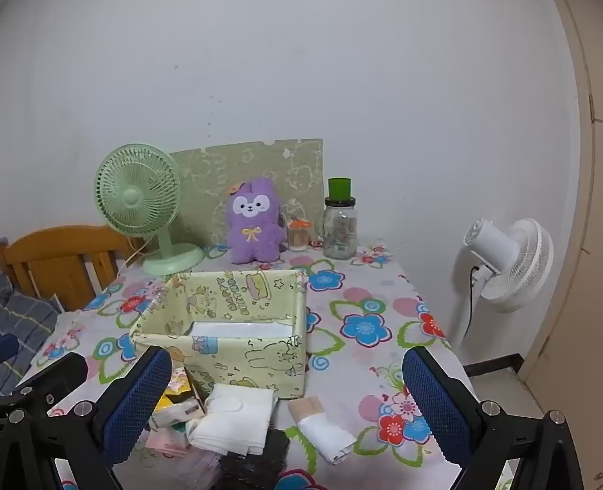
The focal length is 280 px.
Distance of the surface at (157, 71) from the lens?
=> 58.7 centimetres
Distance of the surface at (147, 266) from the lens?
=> 63.1 centimetres
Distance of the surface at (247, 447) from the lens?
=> 18.3 centimetres
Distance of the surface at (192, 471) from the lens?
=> 16.7 centimetres
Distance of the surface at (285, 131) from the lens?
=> 67.7 centimetres
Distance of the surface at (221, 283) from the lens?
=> 38.7 centimetres
